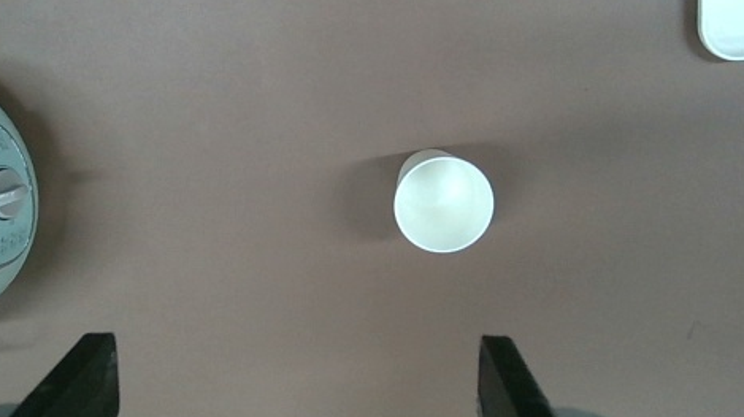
**Question:** By how much should the gripper move forward to bring its tips level with the cup at (443,192)?
**Answer:** approximately 35.1 cm

**Question:** Which way is the cup at (443,192), left or right of the gripper jaws?
**Answer:** right

